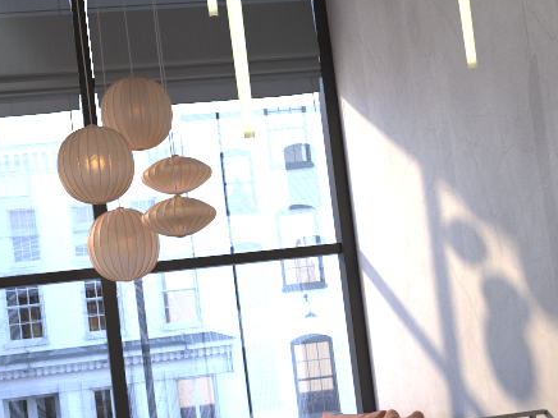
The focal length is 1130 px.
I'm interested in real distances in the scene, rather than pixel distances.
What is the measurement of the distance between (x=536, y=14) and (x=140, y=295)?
167 inches

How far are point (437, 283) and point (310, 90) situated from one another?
2.45 metres

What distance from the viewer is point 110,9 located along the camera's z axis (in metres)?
8.50

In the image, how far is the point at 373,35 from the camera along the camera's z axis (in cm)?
765

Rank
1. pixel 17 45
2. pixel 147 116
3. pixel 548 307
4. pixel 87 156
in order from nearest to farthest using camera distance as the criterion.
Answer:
pixel 548 307 < pixel 87 156 < pixel 147 116 < pixel 17 45

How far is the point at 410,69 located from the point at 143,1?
2.51 meters

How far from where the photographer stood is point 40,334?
8.25 metres

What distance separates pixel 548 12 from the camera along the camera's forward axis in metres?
5.02

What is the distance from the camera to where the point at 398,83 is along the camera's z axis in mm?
7199

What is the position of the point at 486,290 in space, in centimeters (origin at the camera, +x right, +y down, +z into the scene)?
(111, 44, 601)

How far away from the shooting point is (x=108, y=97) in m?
7.28

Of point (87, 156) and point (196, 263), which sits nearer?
point (87, 156)

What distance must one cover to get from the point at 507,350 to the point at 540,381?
1.32 ft

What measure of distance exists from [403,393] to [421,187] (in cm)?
158

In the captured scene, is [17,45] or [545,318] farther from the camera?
[17,45]

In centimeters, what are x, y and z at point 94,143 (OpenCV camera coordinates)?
(-109, -38, 676)

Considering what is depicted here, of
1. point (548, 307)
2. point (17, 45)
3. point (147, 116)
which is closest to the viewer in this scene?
point (548, 307)

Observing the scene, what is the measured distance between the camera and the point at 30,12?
27.5 feet

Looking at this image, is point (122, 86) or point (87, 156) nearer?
point (87, 156)

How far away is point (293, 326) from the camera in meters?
8.60

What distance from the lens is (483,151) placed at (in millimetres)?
5902

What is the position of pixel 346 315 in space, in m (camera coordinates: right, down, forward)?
(0.51, 0.81, 8.65)

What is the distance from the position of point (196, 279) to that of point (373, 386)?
1.55 metres
